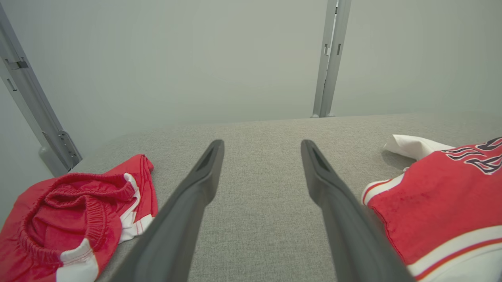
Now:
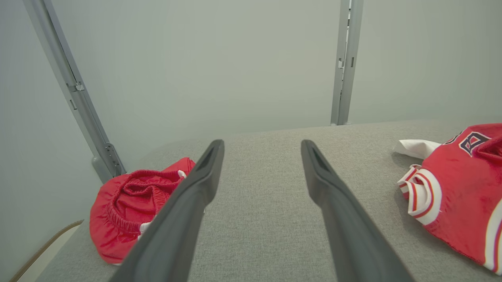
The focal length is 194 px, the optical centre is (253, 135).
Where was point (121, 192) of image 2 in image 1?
[41, 204]
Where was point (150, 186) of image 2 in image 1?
[82, 196]
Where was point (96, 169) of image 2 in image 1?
[45, 161]
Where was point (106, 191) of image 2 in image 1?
[24, 202]
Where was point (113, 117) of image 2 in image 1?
[65, 100]
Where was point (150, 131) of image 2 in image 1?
[112, 118]
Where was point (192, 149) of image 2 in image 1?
[152, 143]
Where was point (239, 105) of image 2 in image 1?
[215, 91]
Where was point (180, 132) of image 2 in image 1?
[147, 119]
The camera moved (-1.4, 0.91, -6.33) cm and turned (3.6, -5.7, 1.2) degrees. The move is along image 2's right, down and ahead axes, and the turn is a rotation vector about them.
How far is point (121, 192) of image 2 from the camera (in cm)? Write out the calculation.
Match in image 1: (41, 204)
Lens distortion: too large to triangulate
Depth by eye ~ 27.2 cm
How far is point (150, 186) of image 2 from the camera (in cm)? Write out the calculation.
Match in image 1: (82, 196)
Lens distortion: too large to triangulate
Depth by eye ~ 28.5 cm
